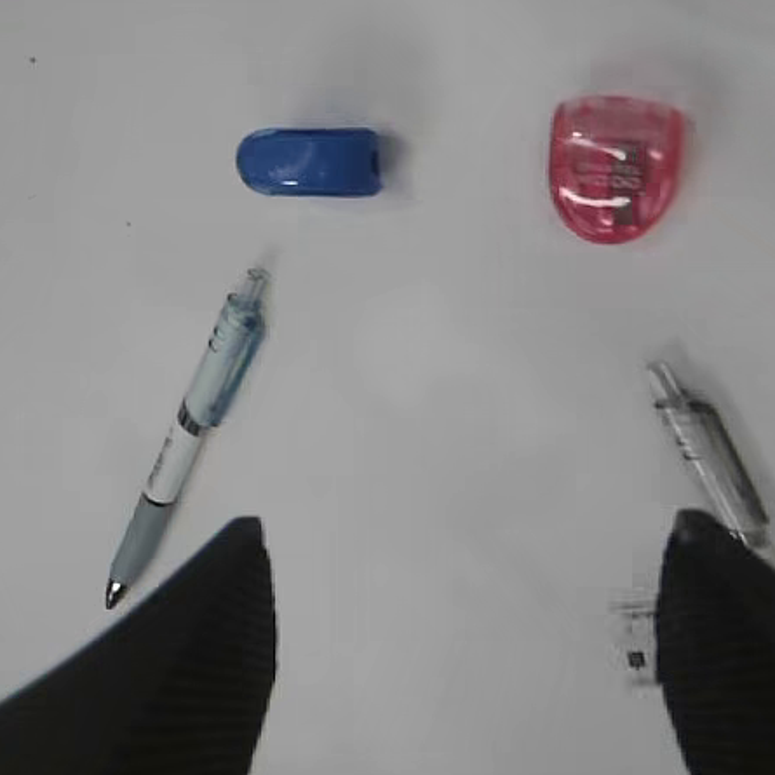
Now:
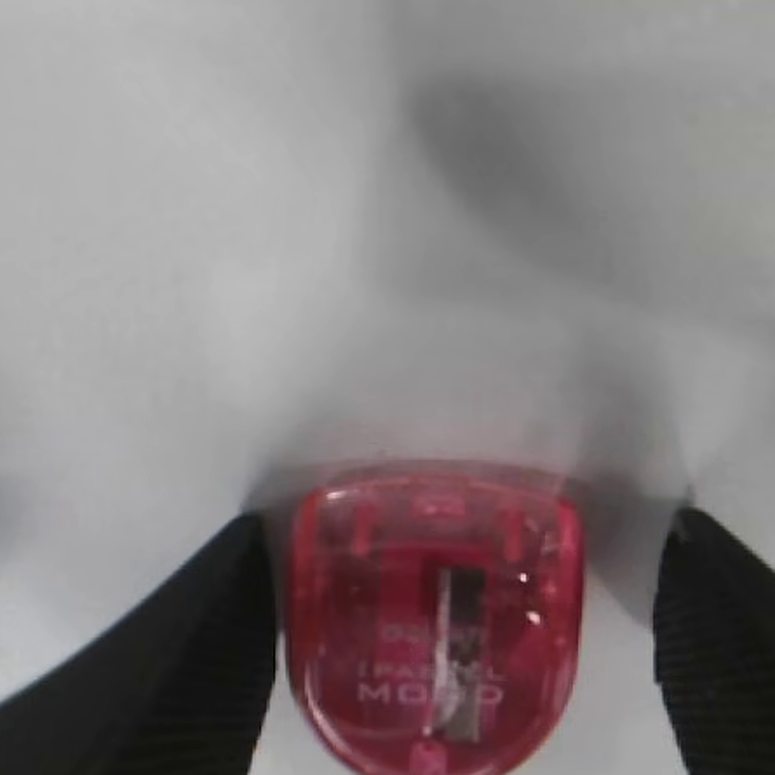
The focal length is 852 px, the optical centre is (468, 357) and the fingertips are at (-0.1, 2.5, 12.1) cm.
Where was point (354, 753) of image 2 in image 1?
[572, 212]
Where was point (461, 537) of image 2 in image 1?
[628, 119]
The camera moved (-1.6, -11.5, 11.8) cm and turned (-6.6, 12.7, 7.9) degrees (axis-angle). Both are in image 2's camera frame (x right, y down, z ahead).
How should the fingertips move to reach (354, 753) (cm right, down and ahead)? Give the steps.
In image 1: (572, 212)
Lens distortion: small
Without the rotation = (572, 212) rotated by (6.6, -12.7, -7.9) degrees = (354, 108)
Parallax in y = 108 − 753 = -645 px
Pixels from centre = 108 − 357 = -249 px
Depth = (focal length × move down − pixels from centre × move ahead) / parallax = (852 × (-11.5) − (-249) × 11.8) / (-645) = (-9798 − (-2938.2)) / (-645) = -6859.8 / (-645) = 10.6 cm
Right of the camera = (x − centre x) × depth / focal length = (354 − 468) × 10.6 / 852 = -1.4 cm
Down from the camera = (y − centre y) × depth / focal length = (753 − 357) × 10.6 / 852 = 4.9 cm
Offset = (right, down, depth) − fingertips = (-1.4, 4.9, 10.6) − (-0.1, 2.5, 12.1) = (-1.3, 2.4, -1.5) cm
Between the fingers? maybe
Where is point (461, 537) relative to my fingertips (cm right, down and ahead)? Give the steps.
In image 1: (628, 119)
Lens distortion: small
Without the rotation = (628, 119) rotated by (6.6, -12.7, -7.9) degrees = (398, 6)
Parallax in y = 6 − 537 = -531 px
Pixels from centre = 6 − 357 = -351 px
Depth = (focal length × move down − pixels from centre × move ahead) / parallax = (852 × (-11.5) − (-351) × 11.8) / (-531) = (-9798 − (-4141.8)) / (-531) = -5656.2 / (-531) = 10.7 cm
Right of the camera = (x − centre x) × depth / focal length = (461 − 468) × 10.7 / 852 = -0.1 cm
Down from the camera = (y − centre y) × depth / focal length = (537 − 357) × 10.7 / 852 = 2.3 cm
Offset = (right, down, depth) − fingertips = (-0.1, 2.3, 10.7) − (-0.1, 2.5, 12.1) = (0.0, -0.2, -1.4) cm
Between the fingers? yes
